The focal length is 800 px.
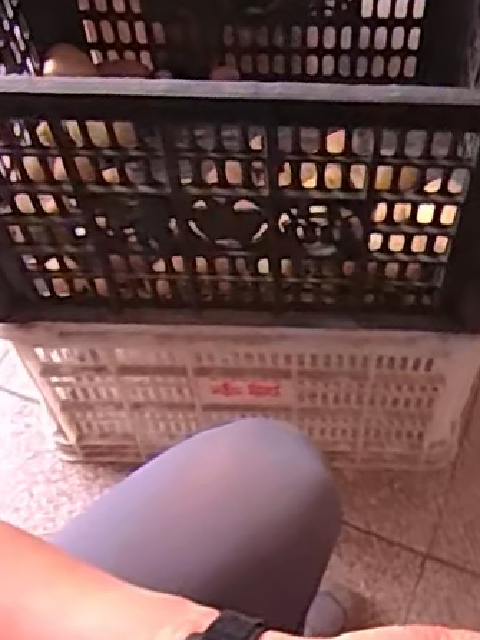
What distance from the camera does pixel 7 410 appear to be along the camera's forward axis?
1089mm

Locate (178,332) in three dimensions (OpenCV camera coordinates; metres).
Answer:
(-0.058, 0.012, 0.772)

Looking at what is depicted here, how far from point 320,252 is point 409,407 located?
29.8 centimetres

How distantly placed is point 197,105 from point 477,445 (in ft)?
2.20

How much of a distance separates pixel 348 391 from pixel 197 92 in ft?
1.46

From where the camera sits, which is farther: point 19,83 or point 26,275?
point 26,275

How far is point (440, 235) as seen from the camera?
0.62 meters

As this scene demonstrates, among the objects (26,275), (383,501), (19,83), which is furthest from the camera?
(383,501)

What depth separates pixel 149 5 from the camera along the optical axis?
829 mm

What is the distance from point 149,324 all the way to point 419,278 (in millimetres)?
256

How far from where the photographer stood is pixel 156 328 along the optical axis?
0.77 meters

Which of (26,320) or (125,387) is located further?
(125,387)

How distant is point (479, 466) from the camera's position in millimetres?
1000

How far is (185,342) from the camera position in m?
0.78

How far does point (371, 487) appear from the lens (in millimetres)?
981

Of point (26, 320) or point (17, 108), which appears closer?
point (17, 108)

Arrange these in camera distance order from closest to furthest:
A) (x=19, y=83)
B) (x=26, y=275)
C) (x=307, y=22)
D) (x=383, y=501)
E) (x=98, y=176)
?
(x=19, y=83) → (x=98, y=176) → (x=26, y=275) → (x=307, y=22) → (x=383, y=501)

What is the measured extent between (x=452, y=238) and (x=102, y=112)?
28.7 centimetres

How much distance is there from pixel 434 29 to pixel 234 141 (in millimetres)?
389

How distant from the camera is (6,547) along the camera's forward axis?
15.27 inches

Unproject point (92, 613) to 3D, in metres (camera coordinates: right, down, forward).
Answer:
(-0.063, 0.126, 0.358)

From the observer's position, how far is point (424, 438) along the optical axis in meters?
0.95

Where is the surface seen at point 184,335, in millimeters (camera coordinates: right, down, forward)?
(-53, 14, 775)
